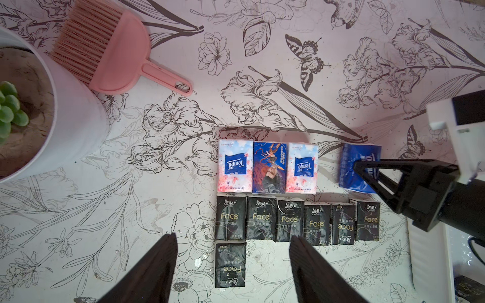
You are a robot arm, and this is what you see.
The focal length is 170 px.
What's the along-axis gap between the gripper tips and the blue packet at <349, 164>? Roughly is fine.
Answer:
171 millimetres
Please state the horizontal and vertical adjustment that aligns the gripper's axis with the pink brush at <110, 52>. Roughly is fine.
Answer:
182 millimetres left, 93 millimetres up
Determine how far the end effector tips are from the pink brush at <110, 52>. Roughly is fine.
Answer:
298 millimetres
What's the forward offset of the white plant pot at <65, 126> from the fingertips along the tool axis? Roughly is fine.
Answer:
86 millimetres
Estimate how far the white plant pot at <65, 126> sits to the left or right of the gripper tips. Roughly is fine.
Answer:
156 millimetres left
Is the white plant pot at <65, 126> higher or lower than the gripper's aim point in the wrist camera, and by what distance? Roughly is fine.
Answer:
34 millimetres up
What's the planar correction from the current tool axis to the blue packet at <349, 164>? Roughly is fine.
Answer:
184 millimetres right, 57 millimetres down
